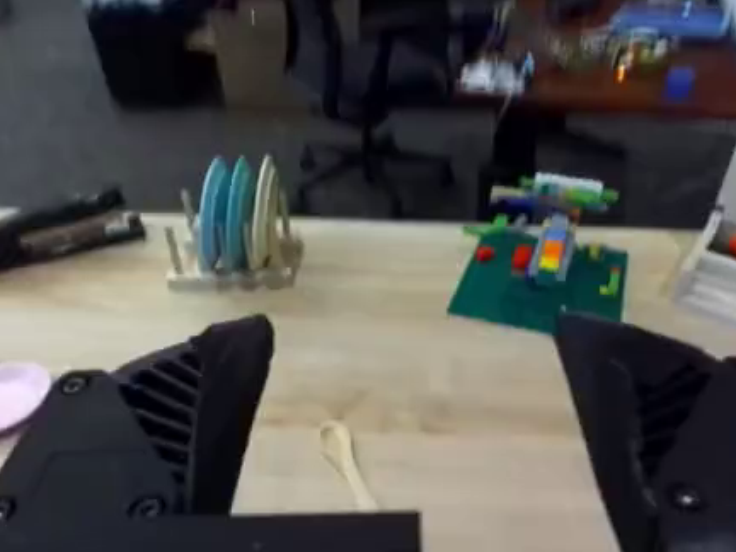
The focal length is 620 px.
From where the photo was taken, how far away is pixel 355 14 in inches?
80.02

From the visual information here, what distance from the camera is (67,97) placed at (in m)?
3.446

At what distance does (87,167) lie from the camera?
276.6 cm

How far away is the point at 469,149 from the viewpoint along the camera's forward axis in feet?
9.408

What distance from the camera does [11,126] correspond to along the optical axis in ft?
10.268

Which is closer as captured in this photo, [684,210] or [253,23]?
[684,210]

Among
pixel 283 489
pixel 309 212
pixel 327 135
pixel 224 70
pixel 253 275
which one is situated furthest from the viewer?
pixel 224 70

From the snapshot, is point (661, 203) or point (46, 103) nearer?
point (661, 203)

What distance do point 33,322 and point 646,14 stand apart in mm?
1656

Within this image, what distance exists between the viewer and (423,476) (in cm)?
45.3

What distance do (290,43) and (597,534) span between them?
2.277 m

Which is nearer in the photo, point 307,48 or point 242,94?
point 307,48

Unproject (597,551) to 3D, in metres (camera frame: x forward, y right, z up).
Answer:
(0.400, 0.151, -0.181)

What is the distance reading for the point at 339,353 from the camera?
1.838ft

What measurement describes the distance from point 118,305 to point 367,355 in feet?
0.840

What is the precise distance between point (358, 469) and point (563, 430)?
0.531ft

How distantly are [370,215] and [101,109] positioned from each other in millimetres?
1761

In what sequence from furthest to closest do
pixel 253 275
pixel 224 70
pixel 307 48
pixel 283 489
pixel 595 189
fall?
pixel 224 70 → pixel 307 48 → pixel 253 275 → pixel 595 189 → pixel 283 489

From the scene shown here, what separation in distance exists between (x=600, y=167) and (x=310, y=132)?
4.489 feet

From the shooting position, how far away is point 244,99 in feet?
11.261

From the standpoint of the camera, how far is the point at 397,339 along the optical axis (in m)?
0.571

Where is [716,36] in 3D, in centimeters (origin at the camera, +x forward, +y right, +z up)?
(161.2, 93.3, 64.3)

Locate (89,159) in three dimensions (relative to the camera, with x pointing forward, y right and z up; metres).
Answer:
(2.828, -1.219, 0.514)
